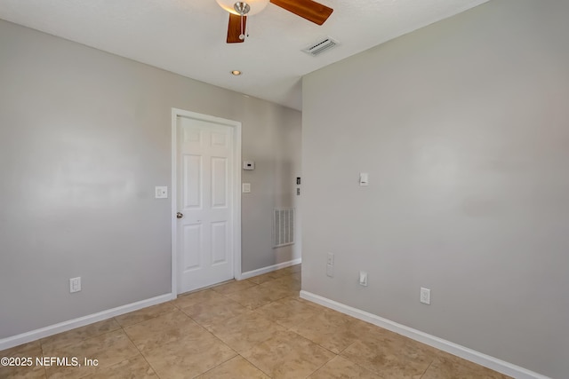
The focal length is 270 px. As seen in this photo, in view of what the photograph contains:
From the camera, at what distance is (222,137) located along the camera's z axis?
11.0 ft

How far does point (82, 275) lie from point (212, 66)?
225 cm

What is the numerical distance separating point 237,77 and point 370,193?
6.20 feet

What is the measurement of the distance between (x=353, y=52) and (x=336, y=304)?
93.8 inches

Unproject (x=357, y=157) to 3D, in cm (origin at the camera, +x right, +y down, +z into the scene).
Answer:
(67, -29, 246)

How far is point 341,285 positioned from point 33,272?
8.46ft

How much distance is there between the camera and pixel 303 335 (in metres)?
2.19

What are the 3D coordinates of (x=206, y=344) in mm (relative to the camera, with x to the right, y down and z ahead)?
(-594, 1189, 2049)

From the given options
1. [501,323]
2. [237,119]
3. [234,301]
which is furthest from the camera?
[237,119]

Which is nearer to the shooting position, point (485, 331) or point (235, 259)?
point (485, 331)

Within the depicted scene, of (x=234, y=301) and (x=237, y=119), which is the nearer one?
(x=234, y=301)

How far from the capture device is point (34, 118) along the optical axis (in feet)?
6.85

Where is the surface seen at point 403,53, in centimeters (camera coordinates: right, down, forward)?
(96, -110, 217)

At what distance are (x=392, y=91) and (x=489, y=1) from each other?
0.77 m

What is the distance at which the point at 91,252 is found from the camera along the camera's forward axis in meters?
2.36

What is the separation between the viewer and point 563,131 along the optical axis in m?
1.54

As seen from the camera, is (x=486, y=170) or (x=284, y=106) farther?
(x=284, y=106)

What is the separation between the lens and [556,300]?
5.13 ft

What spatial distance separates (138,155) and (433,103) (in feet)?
8.64

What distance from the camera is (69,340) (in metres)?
2.10

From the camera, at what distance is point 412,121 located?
2121 millimetres

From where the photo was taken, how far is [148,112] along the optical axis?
2.68m

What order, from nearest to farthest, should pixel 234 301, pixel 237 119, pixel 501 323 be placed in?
pixel 501 323
pixel 234 301
pixel 237 119
